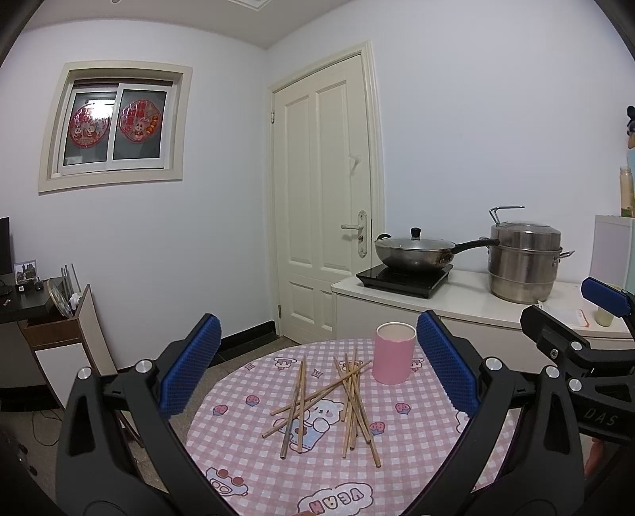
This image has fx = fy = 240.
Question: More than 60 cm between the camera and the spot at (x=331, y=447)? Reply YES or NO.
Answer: NO

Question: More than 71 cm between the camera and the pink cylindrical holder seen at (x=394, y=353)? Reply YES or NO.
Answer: NO

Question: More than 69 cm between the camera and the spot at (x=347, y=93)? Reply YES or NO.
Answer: YES

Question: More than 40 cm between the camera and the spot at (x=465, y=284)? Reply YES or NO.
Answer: YES

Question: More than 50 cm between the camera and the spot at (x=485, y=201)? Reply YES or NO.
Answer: YES

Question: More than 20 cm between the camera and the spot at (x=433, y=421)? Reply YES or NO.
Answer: YES

